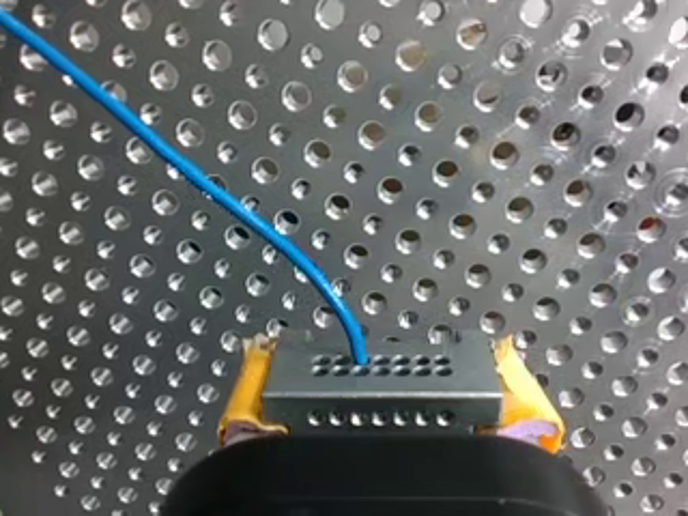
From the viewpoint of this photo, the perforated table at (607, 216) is twenty-two centimetres away.
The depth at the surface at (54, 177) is twenty-four centimetres.
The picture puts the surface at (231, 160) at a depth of twenty-three centimetres.
